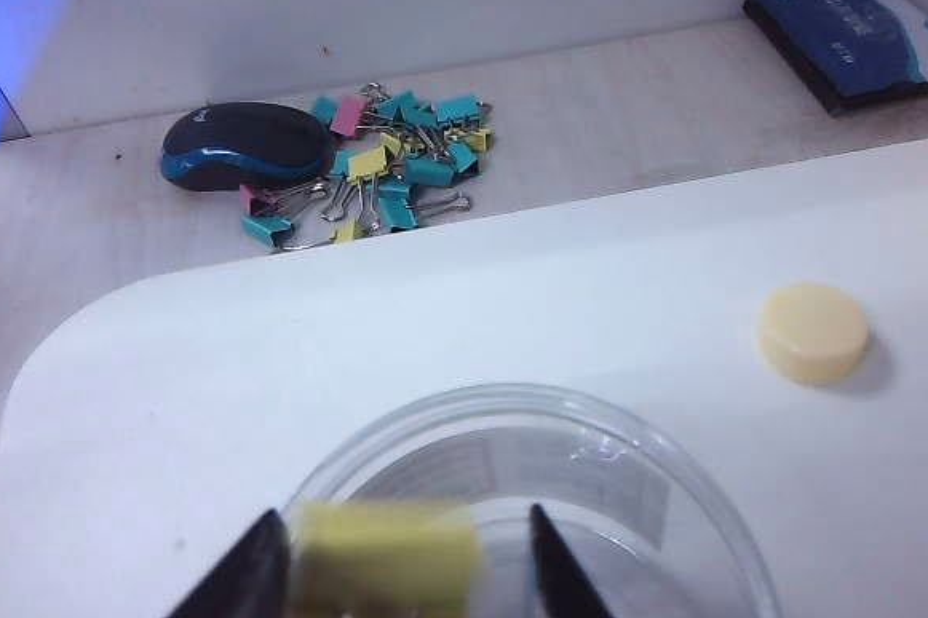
Query: I want to know the distance between the gripper fingertips and the mouse. Use cm.
Result: 34.8 centimeters
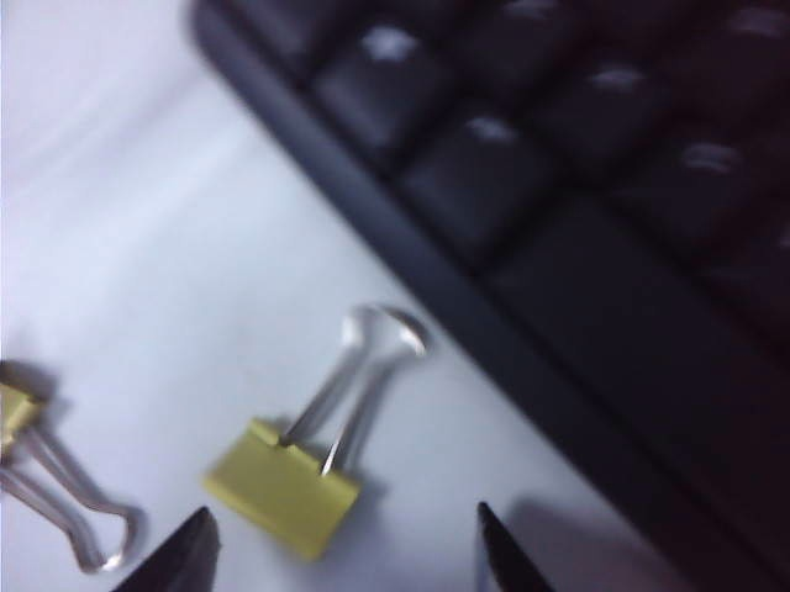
Query: I want to know the distance between the gripper fingertips and the yellow clip seen at (286,487). Use cm.
Result: 1.8 centimeters
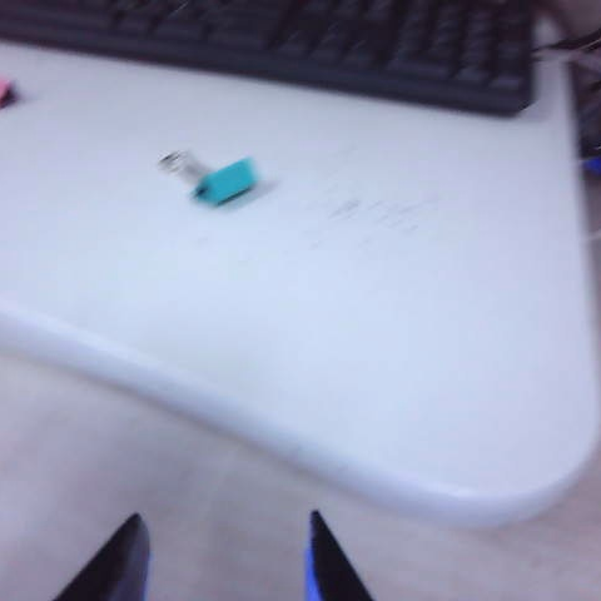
Query: I want to know the distance between the gripper fingertips and the teal clip seen at (224,182). Use cm.
Result: 17.0 centimeters
